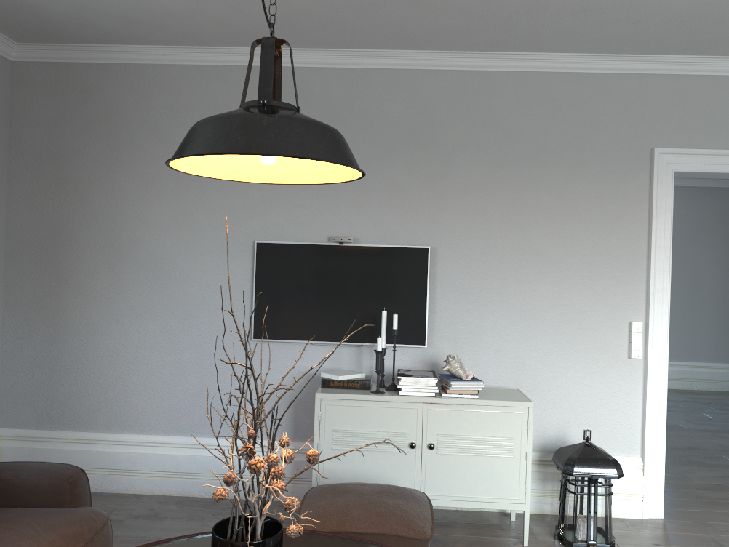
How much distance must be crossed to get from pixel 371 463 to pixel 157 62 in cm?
272

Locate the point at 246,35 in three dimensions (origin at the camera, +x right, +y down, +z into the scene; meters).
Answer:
(-0.68, -1.36, 3.68)

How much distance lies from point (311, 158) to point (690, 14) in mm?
2673

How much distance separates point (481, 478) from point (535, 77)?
7.71 feet

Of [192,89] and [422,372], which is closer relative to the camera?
[422,372]

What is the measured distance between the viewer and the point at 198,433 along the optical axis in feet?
13.1

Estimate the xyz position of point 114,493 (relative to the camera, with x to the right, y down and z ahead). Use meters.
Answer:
(-1.53, 1.35, 3.96)

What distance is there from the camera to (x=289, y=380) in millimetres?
3960

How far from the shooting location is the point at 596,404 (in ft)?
12.7

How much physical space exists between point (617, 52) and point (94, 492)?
4096mm

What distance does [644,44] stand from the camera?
361 cm

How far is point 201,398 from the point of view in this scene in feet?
13.1

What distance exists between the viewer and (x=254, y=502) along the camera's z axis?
156 cm

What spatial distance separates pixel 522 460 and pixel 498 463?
13 cm

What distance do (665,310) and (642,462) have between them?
0.92 metres

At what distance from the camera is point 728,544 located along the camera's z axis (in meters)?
3.51

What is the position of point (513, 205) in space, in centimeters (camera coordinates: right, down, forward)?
(90, -41, 390)

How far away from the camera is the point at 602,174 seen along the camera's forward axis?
3.87 meters

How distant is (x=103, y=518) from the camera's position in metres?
2.63

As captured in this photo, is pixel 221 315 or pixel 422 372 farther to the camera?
pixel 221 315

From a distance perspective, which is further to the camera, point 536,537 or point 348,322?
point 348,322
